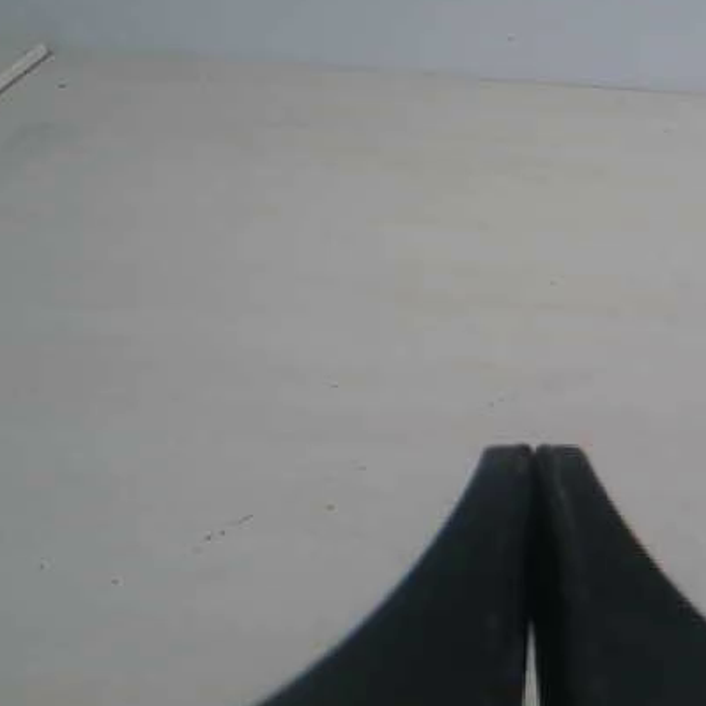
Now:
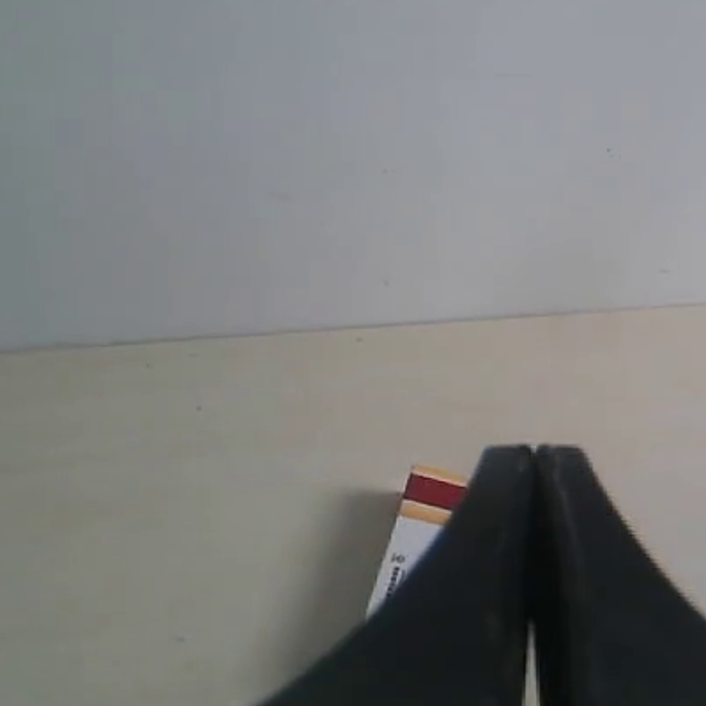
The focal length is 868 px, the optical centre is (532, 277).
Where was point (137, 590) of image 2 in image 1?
[620, 222]
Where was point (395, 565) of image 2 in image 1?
out of view
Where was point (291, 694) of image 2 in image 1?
on the gripper
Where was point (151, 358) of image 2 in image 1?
[621, 98]
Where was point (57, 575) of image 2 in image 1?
[554, 203]
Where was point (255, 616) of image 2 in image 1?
out of view
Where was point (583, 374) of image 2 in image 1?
out of view
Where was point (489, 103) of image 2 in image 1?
out of view
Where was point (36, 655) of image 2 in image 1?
[540, 242]
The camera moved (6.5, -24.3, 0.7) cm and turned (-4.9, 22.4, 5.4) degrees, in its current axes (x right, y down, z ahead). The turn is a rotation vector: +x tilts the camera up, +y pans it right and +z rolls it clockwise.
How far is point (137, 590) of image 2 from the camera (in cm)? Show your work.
Match in image 1: (620, 222)
Lens distortion: small
Corrected for the turn = (620, 222) rotated by (4.9, -22.4, -5.4) degrees = (263, 151)
Disparity in y = 151 - 590 = -439 px
Pixels from centre = 151 - 277 = -126 px
Depth = (focal length * move down - pixels from centre * move ahead) / disparity = (868 * (-24.3) - (-126) * 0.7) / (-439) = (-21092.4 - (-88.2)) / (-439) = -21004.2 / (-439) = 47.8 cm
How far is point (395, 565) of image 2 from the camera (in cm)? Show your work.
Match in image 1: out of view, so can't triangulate
Depth by eye ~ 49.4 cm
